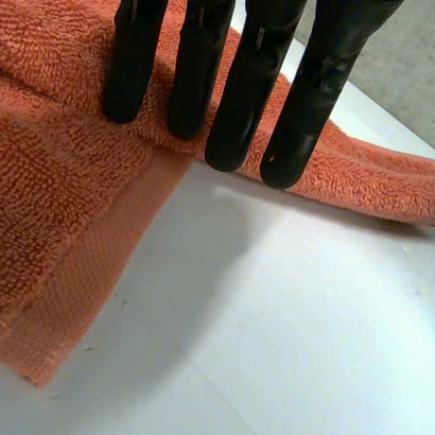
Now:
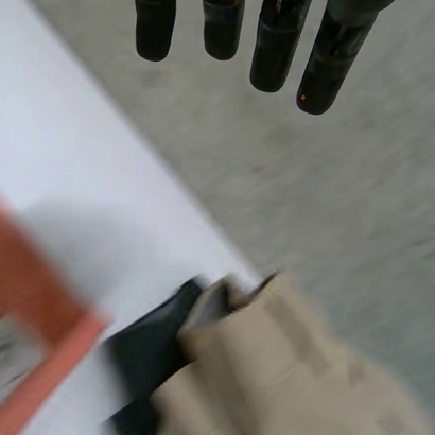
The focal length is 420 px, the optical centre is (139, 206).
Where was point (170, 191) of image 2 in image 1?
[424, 142]
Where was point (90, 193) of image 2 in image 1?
[359, 135]
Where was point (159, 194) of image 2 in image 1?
[417, 144]
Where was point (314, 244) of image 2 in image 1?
out of view
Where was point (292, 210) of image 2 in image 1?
out of view
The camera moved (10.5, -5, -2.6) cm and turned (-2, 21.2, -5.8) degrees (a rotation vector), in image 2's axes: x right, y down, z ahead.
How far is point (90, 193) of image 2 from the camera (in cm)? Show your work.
In image 1: (359, 135)
Lens distortion: small
With the camera's turn undone = (359, 135) rotated by (2, -21.2, 5.8) degrees = (193, 141)
Disparity in x = 193 - 90 = 103 px
Pixels from centre = 193 - 139 = 54 px
Depth = (focal length * move right - pixels from centre * move ahead) / disparity = (420 * 10.5 - 54 * (-2.6)) / 103 = (4410 - (-140.4)) / 103 = 4550.4 / 103 = 44.2 cm
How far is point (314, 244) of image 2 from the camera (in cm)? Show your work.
In image 1: out of view, so can't triangulate
Depth ≈ 59.3 cm
